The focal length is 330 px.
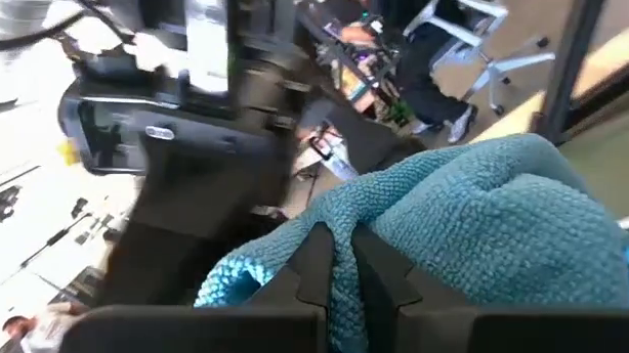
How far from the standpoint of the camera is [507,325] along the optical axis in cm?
3.5

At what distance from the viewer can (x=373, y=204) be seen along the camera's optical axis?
100 mm

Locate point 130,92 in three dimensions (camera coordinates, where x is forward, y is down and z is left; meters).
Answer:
(0.145, -0.037, 0.081)

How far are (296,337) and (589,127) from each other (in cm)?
43.2

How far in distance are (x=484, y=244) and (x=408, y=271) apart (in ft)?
0.087

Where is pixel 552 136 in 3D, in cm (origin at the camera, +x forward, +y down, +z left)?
(36.7, -4.4, -26.4)

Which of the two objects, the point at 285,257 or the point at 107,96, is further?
the point at 107,96

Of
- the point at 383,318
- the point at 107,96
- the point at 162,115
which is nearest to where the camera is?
the point at 383,318

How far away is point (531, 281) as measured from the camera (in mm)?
80

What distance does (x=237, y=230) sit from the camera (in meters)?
0.112

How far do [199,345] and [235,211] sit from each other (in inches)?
2.87

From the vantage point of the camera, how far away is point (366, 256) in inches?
3.19

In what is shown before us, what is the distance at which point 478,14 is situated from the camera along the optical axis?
1.803m

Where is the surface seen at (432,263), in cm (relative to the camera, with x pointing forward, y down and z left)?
(8.6, 2.3, -3.1)

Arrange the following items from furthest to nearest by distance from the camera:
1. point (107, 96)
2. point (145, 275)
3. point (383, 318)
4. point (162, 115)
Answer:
point (107, 96) > point (162, 115) > point (145, 275) > point (383, 318)

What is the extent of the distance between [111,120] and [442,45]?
82.32 inches

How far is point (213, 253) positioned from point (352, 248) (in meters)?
0.044

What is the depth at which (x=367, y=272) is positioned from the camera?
7.9 centimetres

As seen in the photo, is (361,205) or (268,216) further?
(268,216)

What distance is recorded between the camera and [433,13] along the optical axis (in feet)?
6.038

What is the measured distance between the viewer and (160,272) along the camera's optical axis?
0.091 metres

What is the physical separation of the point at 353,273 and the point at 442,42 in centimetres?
212.5

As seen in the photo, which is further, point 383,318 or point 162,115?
point 162,115
